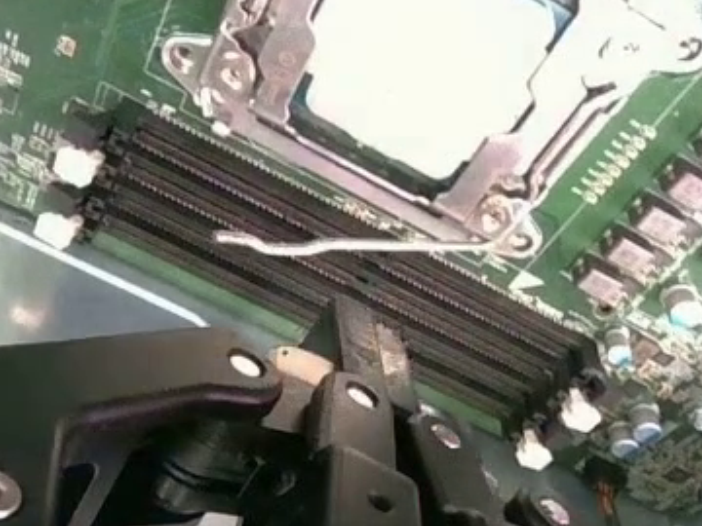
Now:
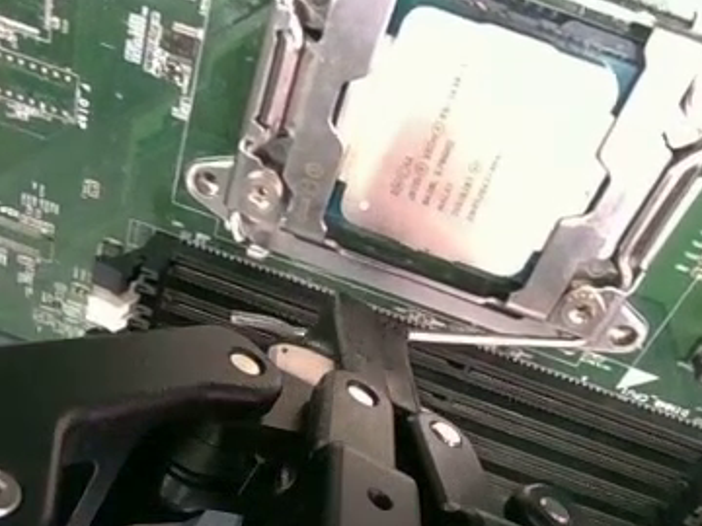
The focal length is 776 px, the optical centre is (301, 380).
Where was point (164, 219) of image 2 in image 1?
[134, 86]
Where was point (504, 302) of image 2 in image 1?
[431, 202]
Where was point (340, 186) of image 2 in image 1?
[307, 78]
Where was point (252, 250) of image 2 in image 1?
[216, 127]
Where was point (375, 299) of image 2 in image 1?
[319, 187]
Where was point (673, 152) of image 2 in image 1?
[588, 91]
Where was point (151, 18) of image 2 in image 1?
out of view
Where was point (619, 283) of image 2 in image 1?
[526, 196]
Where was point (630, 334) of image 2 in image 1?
[527, 242]
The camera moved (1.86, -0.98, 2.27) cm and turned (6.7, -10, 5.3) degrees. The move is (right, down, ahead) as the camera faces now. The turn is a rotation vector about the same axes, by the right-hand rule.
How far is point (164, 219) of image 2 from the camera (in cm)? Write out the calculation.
In image 1: (134, 86)
Lens distortion: small
Corrected for the turn = (134, 86) rotated by (-6.7, 10, -5.3) degrees = (255, 201)
Parallax in x = 255 − 164 = 91 px
Pixels from centre = 255 − 301 = -46 px
Depth = (focal length × move right − pixels from centre × move ahead) ÷ parallax = (776 × 1.86 − (-46) × 2.27) ÷ 91 = (1443.36 − (-104.42)) ÷ 91 = 1547.78 ÷ 91 = 17.0 cm
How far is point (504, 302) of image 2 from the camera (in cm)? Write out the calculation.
In image 1: (431, 202)
Lens distortion: small
Corrected for the turn = (431, 202) rotated by (-6.7, 10, -5.3) degrees = (558, 272)
Parallax in x = 558 − 504 = 54 px
Pixels from centre = 558 − 301 = 257 px
Depth = (focal length × move right − pixels from centre × move ahead) ÷ parallax = (776 × 1.86 − 257 × 2.27) ÷ 54 = (1443.36 − 583.39) ÷ 54 = 859.97 ÷ 54 = 15.9 cm
